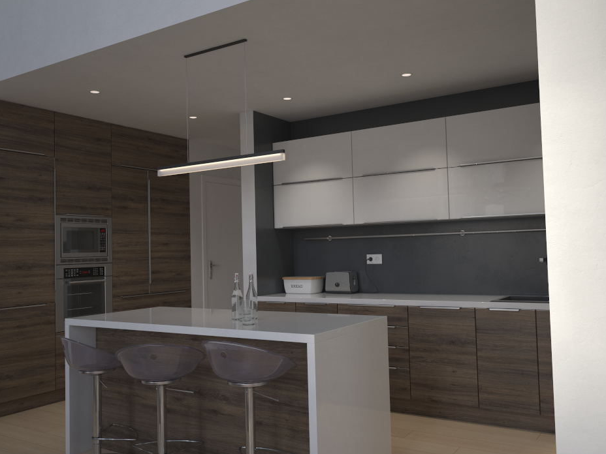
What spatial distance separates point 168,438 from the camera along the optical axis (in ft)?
11.2

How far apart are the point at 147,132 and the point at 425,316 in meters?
3.37

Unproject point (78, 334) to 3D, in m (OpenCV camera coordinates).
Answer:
(-1.43, 0.68, 3.67)

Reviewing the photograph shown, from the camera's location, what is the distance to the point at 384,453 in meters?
3.21

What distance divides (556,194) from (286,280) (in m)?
3.45

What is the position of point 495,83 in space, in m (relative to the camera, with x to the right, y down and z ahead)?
(1.49, -1.12, 4.50)

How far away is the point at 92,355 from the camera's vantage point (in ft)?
10.6

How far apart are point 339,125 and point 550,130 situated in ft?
10.9

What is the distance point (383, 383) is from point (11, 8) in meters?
3.56

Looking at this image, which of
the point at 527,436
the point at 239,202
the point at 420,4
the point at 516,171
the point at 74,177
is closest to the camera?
the point at 420,4

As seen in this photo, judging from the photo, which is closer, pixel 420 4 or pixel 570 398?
pixel 570 398

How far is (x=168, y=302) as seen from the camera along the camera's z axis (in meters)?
6.02

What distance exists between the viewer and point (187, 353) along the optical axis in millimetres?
2989

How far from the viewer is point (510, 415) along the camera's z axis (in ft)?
13.0

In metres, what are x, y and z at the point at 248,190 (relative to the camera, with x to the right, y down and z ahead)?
(-0.49, -0.32, 5.15)

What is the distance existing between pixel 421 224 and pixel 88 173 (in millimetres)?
3010

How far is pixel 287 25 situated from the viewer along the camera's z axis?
3239 mm

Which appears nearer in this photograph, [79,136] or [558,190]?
[558,190]

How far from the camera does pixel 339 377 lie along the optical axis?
2.83m

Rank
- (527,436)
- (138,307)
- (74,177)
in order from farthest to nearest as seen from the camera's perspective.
(138,307), (74,177), (527,436)

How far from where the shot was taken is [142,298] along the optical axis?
5723mm

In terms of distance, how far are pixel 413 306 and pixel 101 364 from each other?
2.22 metres

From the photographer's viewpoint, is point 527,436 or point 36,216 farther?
point 36,216
